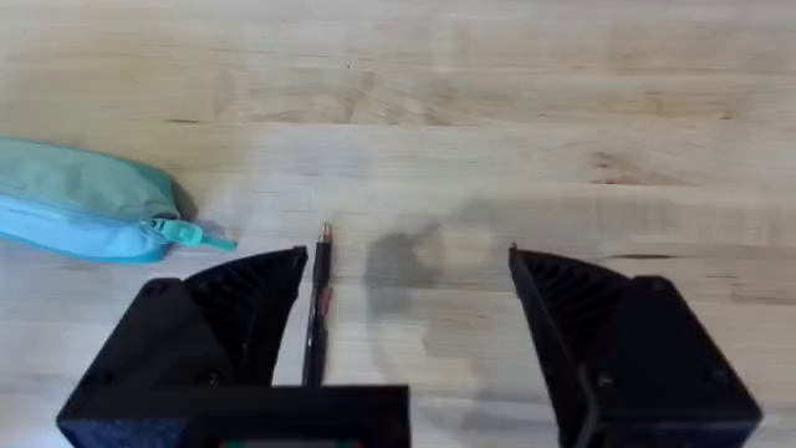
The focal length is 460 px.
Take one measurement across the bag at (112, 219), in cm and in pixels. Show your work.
Real size ~ 8.6 cm
Opposite edges: (105, 261), (123, 158)
Size in the image = sqrt((123 - 105)**2 + (261 - 158)**2) = 105 px
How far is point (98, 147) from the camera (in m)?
0.410
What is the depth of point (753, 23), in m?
0.373
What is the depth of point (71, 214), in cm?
31.5
